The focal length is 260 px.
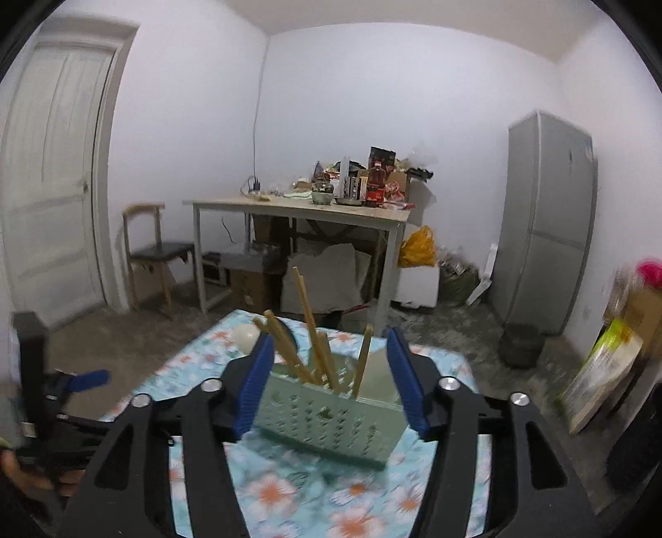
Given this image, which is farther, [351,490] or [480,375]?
[480,375]

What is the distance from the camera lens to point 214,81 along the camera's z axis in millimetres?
1628

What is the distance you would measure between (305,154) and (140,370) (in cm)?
222.7

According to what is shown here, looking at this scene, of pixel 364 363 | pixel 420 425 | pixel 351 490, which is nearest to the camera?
pixel 420 425

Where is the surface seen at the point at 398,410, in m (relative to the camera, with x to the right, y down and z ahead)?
(0.069, 0.134, 0.218)

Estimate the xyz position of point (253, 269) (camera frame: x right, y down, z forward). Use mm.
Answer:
(-438, -25, 1459)

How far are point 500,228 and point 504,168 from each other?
21.39 inches

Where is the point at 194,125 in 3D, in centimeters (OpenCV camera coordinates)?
(-109.7, -121.6, 162.1)

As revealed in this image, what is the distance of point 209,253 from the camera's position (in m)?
2.03

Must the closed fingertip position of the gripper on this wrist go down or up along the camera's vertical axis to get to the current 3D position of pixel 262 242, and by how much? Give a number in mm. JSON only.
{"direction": "up", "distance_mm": 253}

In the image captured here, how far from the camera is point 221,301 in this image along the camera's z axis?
1707mm

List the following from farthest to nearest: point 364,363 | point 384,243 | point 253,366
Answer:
point 384,243 > point 364,363 > point 253,366

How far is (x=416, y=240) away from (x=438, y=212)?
400 mm

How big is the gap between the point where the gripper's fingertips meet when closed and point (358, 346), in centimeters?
40.5

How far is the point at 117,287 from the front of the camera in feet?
4.29

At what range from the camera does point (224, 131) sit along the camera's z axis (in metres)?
1.98

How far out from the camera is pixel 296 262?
1.55m

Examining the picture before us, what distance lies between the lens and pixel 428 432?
0.203 ft

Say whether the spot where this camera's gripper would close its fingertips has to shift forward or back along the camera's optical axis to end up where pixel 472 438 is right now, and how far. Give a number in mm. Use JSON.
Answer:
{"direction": "back", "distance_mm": 79}

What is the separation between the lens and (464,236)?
6.556ft

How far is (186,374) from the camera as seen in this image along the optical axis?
1.261 feet

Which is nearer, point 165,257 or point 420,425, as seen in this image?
point 420,425

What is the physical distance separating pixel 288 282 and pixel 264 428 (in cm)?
128.9

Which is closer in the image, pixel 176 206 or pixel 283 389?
pixel 283 389

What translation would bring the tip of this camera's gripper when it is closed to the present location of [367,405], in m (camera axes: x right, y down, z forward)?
(0.038, 0.094, 0.097)

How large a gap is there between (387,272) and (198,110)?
1.98 m

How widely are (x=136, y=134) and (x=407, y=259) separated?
2.16 metres
